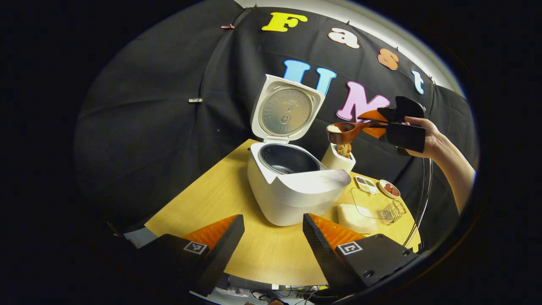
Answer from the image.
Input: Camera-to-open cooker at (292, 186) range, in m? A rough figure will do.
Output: 0.25 m
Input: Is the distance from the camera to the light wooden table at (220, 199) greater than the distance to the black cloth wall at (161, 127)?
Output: No
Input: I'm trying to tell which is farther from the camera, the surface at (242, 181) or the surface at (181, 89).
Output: The surface at (181, 89)
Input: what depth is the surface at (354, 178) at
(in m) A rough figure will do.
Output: 0.70 m
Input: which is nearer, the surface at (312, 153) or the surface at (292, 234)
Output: The surface at (292, 234)
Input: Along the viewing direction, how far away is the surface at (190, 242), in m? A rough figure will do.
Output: 0.07 m
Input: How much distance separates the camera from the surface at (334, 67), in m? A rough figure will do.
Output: 0.60 m
